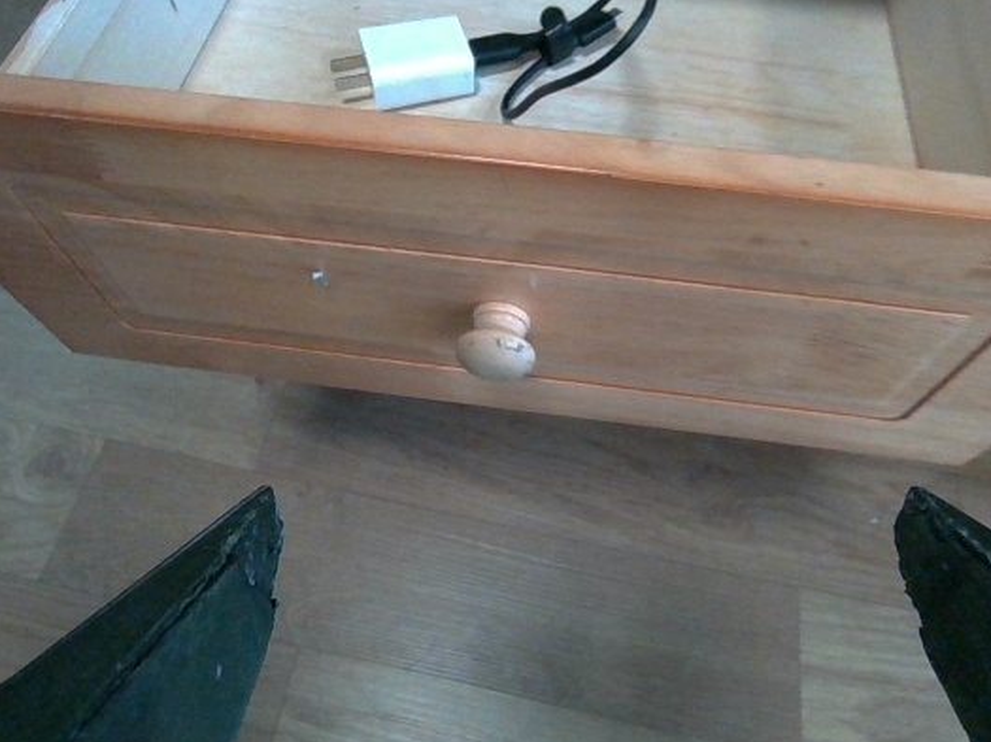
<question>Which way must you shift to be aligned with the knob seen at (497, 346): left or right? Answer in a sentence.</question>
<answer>The side of the gripper that the knob seen at (497, 346) is on is the left.</answer>
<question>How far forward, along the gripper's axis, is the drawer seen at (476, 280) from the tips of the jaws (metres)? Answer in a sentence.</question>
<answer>Counting only the direction the gripper points, the drawer seen at (476, 280) is ahead of the jaw tips by 0.126 m.</answer>
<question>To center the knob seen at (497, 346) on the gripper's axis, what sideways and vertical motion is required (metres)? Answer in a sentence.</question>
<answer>Aligning the claw with the knob seen at (497, 346) in gripper coordinates takes 0.013 m left and 0.045 m down.</answer>
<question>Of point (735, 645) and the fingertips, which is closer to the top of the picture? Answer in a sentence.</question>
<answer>The fingertips are nearer the top of the picture than point (735, 645).</answer>
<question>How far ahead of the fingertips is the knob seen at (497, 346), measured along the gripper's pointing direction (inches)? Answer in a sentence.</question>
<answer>Measured along the approach axis, the fingertips are short of the knob seen at (497, 346) by 4.6 in.</answer>
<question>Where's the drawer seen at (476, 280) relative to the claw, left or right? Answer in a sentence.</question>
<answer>Horizontally, the drawer seen at (476, 280) is offset from the gripper to the left.</answer>
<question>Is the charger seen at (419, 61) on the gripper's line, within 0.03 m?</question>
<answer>Nope</answer>
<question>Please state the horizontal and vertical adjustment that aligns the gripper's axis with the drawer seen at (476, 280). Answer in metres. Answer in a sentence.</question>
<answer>To center the drawer seen at (476, 280) on the tool axis, the gripper moves 0.019 m left and 0.027 m down.</answer>
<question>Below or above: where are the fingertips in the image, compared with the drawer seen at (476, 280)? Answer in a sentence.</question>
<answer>The fingertips appear below the drawer seen at (476, 280) in the image.</answer>
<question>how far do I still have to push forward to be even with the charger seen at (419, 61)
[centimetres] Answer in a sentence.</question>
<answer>Measured along the approach axis, the fingertips are short of the charger seen at (419, 61) by 26.2 cm.</answer>
